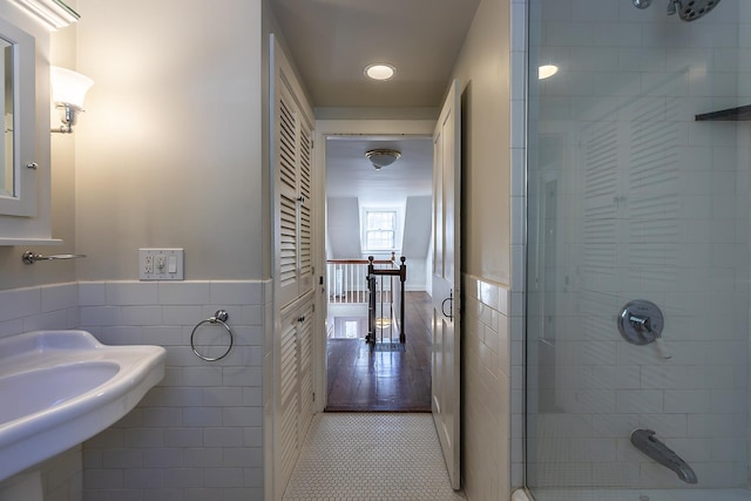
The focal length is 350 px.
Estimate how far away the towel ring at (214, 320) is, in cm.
136.7
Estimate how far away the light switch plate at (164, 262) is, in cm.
136.9
